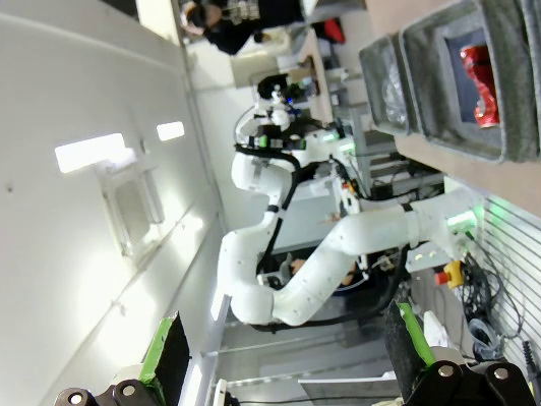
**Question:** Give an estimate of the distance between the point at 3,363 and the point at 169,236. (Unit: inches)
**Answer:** About 107.7 inches, straight-line.

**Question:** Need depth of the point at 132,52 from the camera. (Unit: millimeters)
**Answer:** The point at 132,52 sits about 4122 millimeters away.

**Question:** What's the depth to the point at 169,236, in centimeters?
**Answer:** 405.9 centimeters, roughly.

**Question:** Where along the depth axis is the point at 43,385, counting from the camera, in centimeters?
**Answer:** Estimated at 156.8 centimeters.

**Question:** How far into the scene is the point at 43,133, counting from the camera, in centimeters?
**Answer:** Maybe 222.5 centimeters.

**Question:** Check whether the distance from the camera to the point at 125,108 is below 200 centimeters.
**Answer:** no

